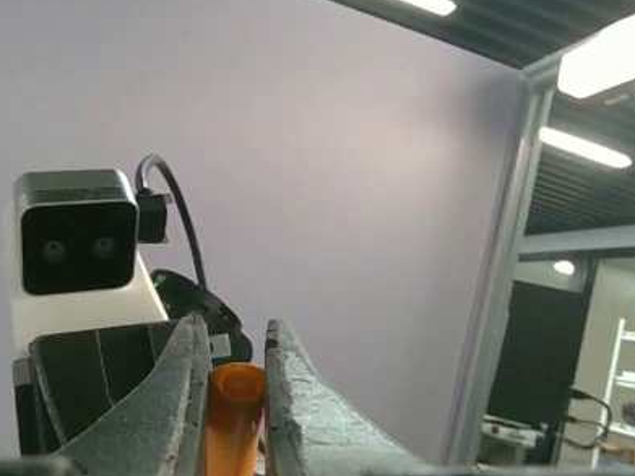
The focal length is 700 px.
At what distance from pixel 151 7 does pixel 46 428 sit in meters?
0.652

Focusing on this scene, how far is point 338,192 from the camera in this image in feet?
2.780

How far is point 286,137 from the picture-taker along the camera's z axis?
2.716ft

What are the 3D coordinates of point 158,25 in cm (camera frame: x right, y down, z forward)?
(-18.2, -24.1, 78.1)

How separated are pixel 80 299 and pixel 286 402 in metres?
0.173

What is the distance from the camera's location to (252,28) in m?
0.819

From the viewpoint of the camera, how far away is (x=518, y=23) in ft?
8.885

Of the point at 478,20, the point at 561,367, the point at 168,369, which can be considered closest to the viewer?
the point at 168,369

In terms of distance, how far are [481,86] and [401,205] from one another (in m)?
0.192

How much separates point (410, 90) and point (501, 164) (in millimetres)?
156

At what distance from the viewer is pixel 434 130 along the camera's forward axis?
895mm

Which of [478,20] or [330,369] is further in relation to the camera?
[478,20]

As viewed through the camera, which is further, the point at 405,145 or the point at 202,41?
the point at 405,145

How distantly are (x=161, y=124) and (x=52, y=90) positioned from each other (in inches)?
4.86

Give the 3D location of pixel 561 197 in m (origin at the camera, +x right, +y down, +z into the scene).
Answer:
(1.629, -0.270, 4.903)

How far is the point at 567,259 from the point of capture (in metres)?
5.110

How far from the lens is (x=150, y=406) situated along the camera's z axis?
9.5 cm

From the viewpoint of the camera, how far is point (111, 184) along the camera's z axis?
0.248 m

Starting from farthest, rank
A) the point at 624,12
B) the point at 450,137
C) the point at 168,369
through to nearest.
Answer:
the point at 624,12, the point at 450,137, the point at 168,369

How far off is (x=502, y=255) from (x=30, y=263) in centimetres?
74.0

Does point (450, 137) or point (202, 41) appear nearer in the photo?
point (202, 41)

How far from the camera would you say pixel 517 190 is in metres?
0.912

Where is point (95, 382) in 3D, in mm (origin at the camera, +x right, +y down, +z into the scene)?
(-74, 48, 223)
